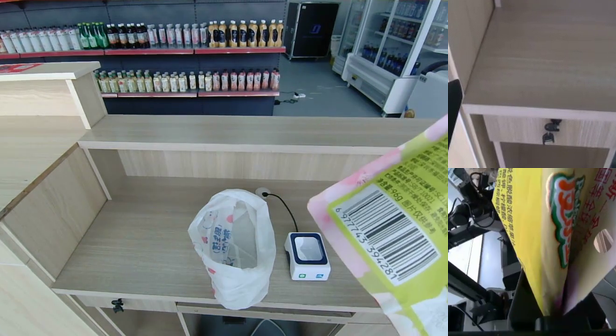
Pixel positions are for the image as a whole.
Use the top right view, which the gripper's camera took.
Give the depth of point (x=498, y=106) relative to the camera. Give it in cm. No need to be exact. Approximately 49 cm.
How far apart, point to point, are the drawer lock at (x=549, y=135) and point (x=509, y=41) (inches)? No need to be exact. Straight line: 9 in.
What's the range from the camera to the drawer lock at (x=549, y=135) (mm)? Roughly 537 mm from the viewpoint.
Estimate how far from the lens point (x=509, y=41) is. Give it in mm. Approximately 610 mm.
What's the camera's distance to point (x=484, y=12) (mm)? That's 619 mm.
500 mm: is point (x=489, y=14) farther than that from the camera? yes
